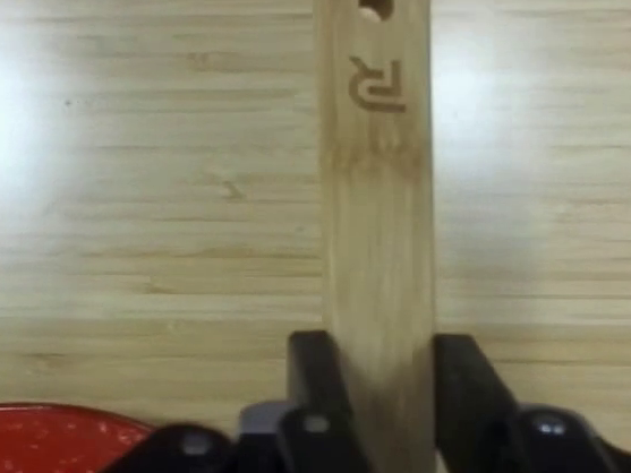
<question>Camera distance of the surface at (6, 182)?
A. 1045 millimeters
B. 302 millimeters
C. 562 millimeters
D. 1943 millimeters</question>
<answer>B</answer>
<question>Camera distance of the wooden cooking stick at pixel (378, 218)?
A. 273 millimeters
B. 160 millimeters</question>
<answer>B</answer>
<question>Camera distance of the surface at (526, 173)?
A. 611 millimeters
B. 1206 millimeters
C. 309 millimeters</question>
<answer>C</answer>
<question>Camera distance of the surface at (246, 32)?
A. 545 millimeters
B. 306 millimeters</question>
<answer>B</answer>
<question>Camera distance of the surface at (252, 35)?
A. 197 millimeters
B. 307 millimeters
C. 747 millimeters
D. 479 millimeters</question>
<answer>B</answer>
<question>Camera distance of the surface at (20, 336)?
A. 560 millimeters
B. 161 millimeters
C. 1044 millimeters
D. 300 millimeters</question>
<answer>D</answer>
